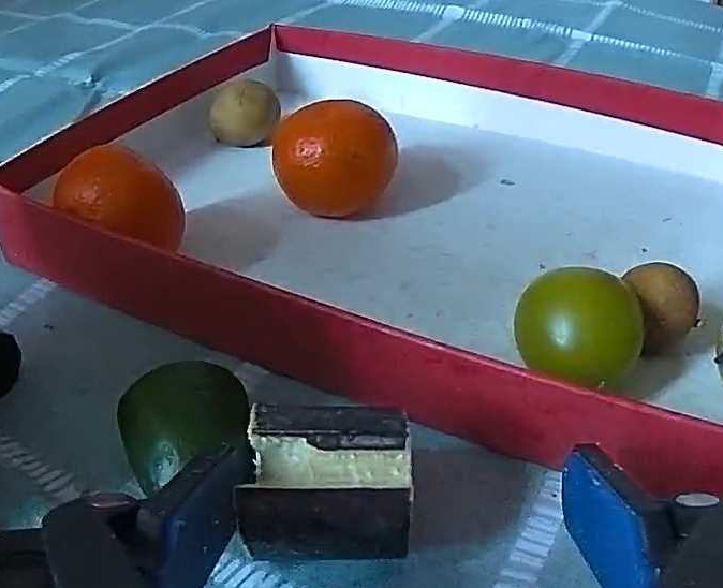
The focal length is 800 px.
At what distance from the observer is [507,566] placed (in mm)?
170

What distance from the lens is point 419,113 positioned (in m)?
0.363

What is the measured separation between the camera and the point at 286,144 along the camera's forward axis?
0.277 m

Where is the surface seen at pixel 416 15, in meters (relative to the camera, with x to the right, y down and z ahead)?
(0.036, -0.188, 0.518)

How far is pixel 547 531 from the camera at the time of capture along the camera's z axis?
0.178 metres

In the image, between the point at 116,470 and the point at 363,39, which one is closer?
the point at 116,470

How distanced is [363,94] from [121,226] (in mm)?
176

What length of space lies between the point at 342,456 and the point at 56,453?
0.286 ft

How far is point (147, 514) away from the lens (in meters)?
0.098

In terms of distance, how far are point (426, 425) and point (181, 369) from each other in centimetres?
6.3

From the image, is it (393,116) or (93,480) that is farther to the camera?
(393,116)

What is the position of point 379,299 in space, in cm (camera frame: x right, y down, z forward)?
(0.5, 0.2, 25.0)

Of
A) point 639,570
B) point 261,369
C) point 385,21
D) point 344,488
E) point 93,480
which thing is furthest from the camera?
point 385,21

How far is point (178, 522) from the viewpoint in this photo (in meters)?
0.099

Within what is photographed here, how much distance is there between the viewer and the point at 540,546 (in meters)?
0.174

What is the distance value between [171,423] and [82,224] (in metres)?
0.080

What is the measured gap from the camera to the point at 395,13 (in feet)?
1.721

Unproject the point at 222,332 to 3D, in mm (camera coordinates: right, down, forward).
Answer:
(-39, 11, 223)

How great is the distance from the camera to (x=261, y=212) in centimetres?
29.5

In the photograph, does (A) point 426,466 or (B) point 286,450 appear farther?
(A) point 426,466

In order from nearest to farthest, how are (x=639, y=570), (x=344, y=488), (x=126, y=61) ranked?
(x=639, y=570), (x=344, y=488), (x=126, y=61)

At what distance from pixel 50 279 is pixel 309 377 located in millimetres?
106

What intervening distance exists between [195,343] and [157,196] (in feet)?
0.154
